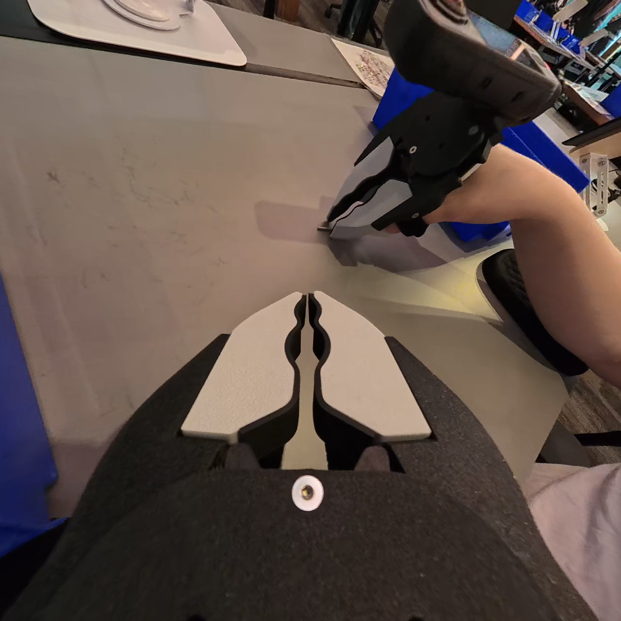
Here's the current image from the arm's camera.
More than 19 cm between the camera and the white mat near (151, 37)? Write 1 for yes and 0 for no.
1
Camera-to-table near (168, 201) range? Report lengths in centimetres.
22.5 cm.
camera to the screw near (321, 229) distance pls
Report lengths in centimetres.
28.0 cm.
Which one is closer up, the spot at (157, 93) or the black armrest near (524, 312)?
The spot at (157, 93).
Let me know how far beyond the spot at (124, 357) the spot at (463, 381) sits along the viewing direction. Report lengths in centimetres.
9.9 cm.
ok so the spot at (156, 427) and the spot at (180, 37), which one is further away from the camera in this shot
The spot at (180, 37).
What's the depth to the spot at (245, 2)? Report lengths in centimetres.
218.0 cm.
